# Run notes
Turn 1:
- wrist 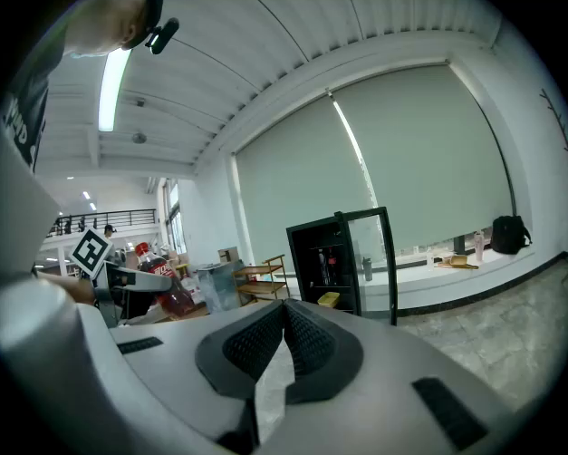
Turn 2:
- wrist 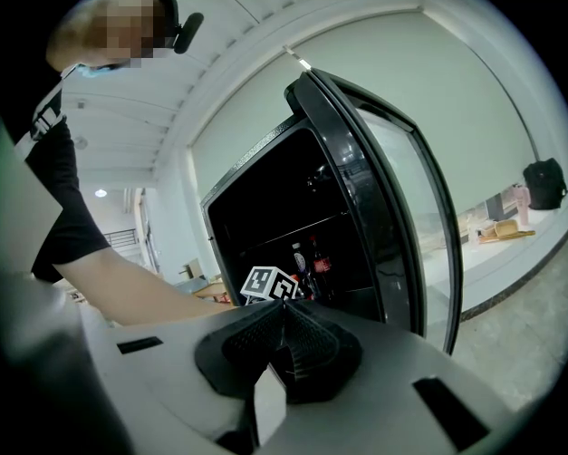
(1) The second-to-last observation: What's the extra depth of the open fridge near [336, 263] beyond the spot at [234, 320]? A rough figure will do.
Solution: 0.9 m
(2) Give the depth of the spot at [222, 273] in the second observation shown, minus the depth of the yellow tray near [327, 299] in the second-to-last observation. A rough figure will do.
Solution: -0.6 m
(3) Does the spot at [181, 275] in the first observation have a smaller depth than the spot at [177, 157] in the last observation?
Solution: nope
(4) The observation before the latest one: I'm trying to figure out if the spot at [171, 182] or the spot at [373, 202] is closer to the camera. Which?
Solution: the spot at [373, 202]
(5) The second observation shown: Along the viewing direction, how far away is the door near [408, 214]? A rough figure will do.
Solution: 0.1 m
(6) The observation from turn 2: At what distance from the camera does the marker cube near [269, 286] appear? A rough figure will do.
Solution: 0.2 m
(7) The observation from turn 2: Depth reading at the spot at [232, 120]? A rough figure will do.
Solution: 1.2 m
